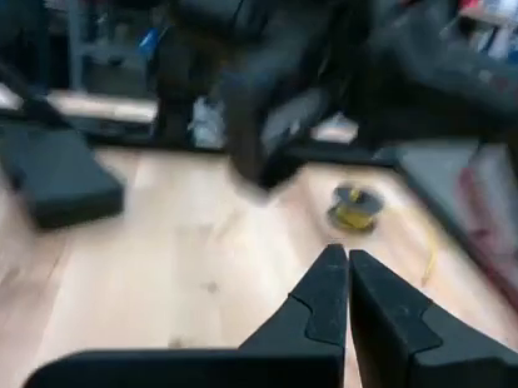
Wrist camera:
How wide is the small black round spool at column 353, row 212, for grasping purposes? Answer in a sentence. I'd say 5.3 cm.
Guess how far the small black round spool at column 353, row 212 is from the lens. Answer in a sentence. The camera is 51.1 cm from the small black round spool at column 353, row 212.
